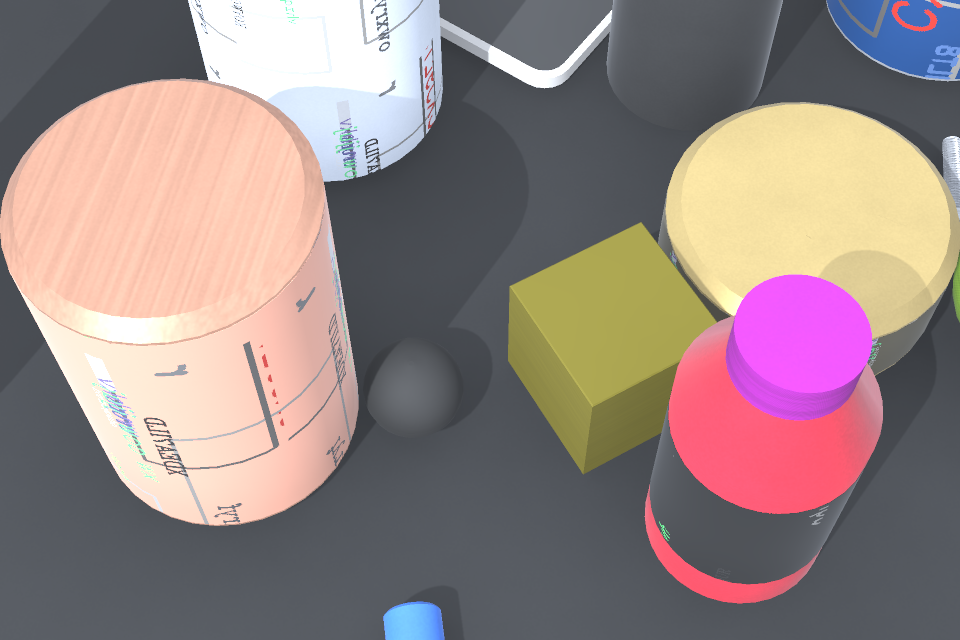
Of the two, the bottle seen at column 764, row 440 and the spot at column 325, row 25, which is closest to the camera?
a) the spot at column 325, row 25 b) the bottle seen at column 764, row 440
b
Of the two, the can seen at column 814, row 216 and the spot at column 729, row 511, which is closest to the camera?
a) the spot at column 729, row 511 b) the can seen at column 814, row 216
a
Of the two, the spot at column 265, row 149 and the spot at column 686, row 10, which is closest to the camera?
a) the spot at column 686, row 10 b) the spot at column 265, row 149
b
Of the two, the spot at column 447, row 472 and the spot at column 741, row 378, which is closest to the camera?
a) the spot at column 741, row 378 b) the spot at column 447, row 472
a
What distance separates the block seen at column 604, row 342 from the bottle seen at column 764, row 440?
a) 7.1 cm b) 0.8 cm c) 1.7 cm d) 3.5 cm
a
